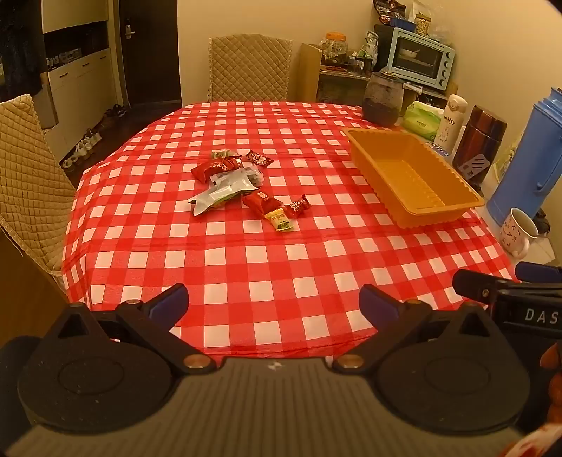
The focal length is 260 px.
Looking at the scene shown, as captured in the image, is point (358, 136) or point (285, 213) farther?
point (358, 136)

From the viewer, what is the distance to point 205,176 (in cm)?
44.2

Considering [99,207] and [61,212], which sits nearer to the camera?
[99,207]

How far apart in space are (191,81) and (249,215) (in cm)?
138.0

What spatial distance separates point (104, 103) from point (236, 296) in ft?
10.03

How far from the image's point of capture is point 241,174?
1.418 ft

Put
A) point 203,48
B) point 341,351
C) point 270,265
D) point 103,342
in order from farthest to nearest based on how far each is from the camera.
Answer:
point 203,48
point 270,265
point 341,351
point 103,342

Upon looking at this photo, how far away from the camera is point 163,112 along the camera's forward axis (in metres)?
2.61

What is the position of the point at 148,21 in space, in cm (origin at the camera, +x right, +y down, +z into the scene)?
(-143.6, -229.5, 209.6)

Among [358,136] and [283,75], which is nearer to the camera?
[358,136]

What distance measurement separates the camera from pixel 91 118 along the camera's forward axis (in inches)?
81.86

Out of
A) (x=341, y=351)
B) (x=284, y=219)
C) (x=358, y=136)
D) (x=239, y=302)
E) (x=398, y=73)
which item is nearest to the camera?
(x=341, y=351)

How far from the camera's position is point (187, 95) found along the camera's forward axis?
4.741ft

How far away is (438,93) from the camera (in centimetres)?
121.8

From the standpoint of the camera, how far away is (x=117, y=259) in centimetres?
32.0

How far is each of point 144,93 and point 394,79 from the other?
3.10 meters

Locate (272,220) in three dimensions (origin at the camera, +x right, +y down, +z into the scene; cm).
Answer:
(-0.2, -0.2, 38.8)

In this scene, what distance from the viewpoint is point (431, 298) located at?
0.30 metres

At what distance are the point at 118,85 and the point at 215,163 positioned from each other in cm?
309.7

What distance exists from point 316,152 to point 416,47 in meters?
1.20

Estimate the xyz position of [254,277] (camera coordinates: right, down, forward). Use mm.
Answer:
(-23, 69, 321)

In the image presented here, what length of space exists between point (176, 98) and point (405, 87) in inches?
103.68

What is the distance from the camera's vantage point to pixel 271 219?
38.8cm
